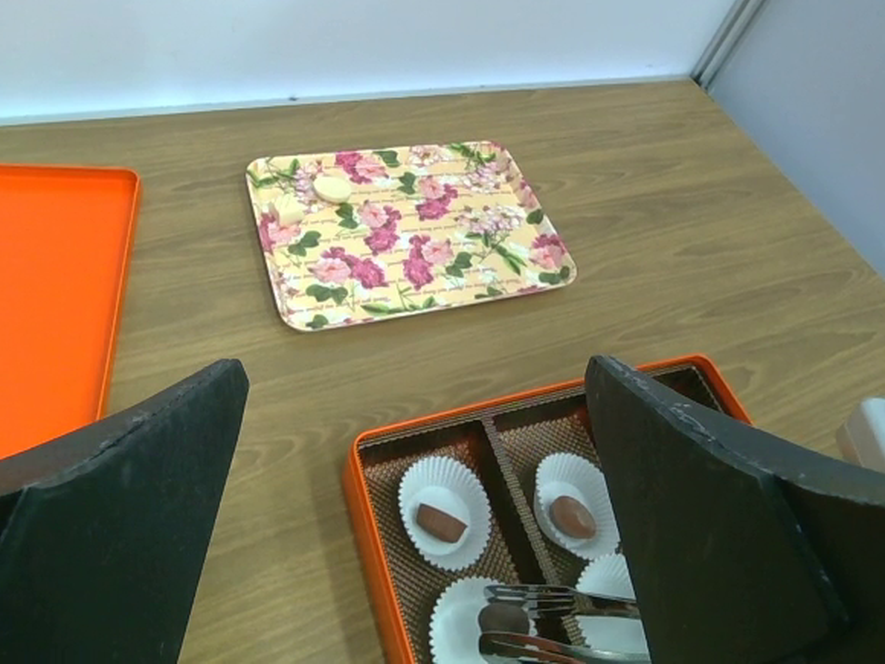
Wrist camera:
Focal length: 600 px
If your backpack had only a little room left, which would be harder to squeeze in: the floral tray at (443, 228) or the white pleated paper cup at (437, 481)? The floral tray
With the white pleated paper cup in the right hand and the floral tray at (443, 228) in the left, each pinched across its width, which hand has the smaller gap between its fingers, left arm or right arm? Right arm
